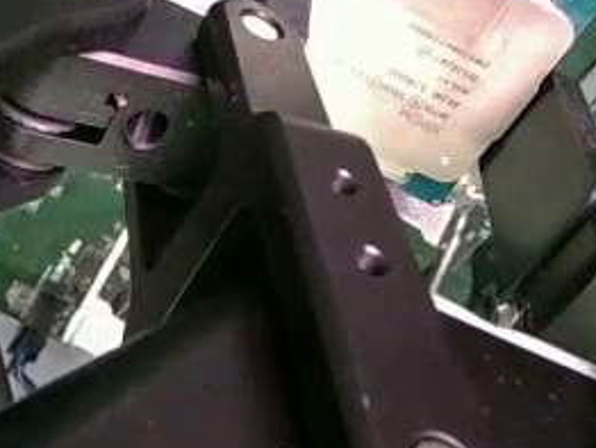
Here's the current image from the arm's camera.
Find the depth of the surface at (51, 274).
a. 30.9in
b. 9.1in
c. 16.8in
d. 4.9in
b.

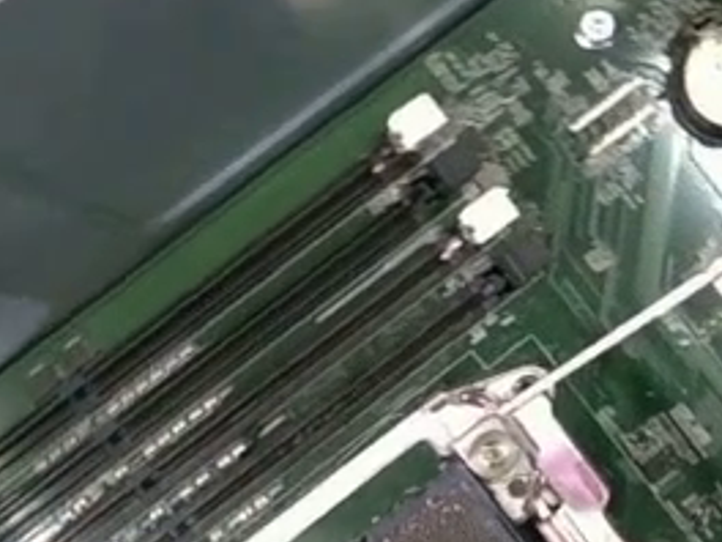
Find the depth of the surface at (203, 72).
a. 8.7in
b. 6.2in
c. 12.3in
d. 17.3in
b.

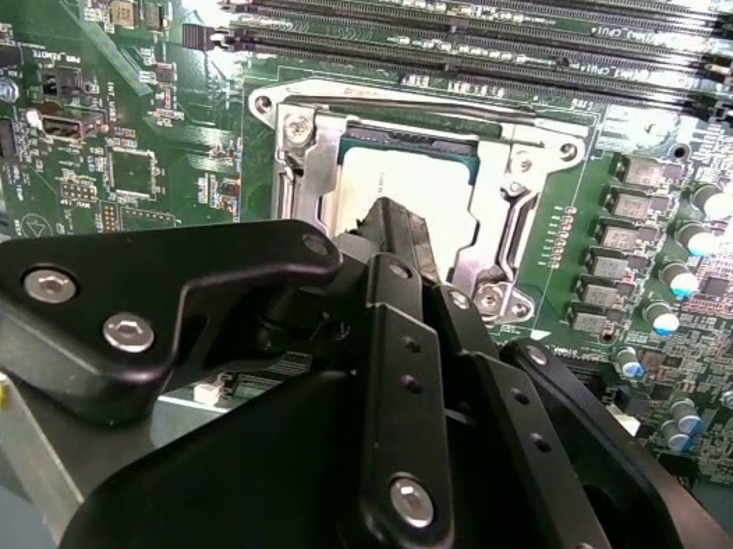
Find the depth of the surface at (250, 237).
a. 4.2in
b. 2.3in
a.

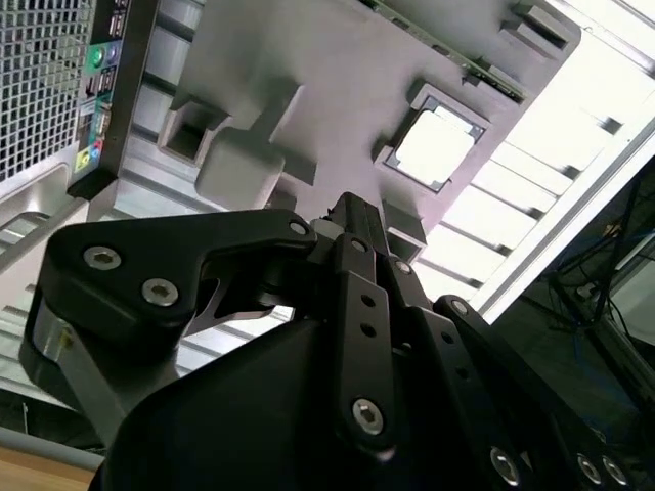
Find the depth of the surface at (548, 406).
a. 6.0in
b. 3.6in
b.

